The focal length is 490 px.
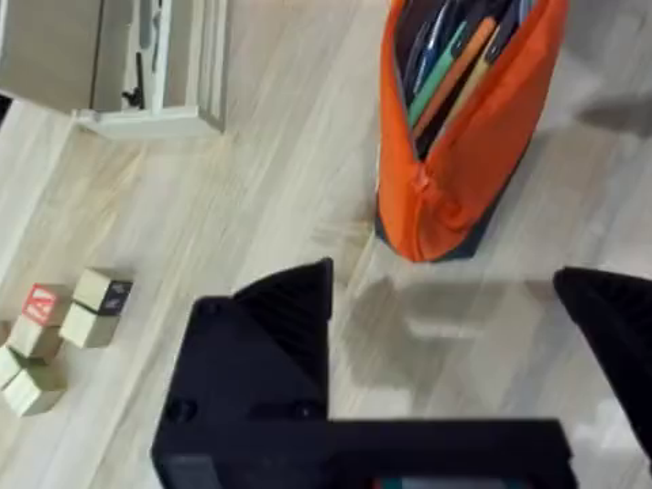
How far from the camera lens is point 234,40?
456mm

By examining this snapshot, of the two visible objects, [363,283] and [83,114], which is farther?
[83,114]

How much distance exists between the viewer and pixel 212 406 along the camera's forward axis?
0.126 metres

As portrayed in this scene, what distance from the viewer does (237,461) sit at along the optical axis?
109 mm

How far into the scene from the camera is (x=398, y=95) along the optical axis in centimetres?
29.8

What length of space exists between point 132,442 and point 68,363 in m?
0.098

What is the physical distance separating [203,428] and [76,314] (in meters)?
0.356

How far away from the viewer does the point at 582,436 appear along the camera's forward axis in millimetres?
327

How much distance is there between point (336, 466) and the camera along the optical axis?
0.103 meters

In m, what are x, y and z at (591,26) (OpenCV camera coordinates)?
(0.198, -0.163, 0.368)

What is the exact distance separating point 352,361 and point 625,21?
0.324 m

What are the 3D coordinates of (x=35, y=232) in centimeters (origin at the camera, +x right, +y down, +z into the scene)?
(-28.4, -1.1, 48.9)

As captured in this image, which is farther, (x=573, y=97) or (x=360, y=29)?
(x=360, y=29)

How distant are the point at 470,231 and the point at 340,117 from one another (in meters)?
0.149

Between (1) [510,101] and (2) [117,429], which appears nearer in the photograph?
(1) [510,101]

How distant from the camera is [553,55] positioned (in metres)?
0.315

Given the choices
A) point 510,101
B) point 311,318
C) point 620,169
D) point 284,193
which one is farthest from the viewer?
point 284,193

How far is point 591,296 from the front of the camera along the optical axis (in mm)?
177

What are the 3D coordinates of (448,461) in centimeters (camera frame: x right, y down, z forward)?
(2.5, 4.5, 10.2)

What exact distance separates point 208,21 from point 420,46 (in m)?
0.206

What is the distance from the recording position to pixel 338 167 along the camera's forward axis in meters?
0.408

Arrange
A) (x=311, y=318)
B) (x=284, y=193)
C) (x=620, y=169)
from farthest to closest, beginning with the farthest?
1. (x=284, y=193)
2. (x=620, y=169)
3. (x=311, y=318)

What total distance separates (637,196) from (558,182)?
0.052 metres
